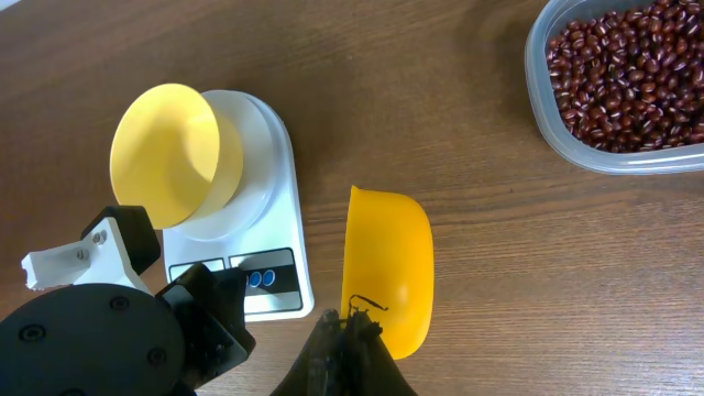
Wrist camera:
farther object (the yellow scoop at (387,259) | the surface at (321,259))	The surface at (321,259)
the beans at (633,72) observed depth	21.5 cm
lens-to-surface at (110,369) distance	11.9 cm
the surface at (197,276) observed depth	22.2 cm
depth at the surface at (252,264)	32.3 cm
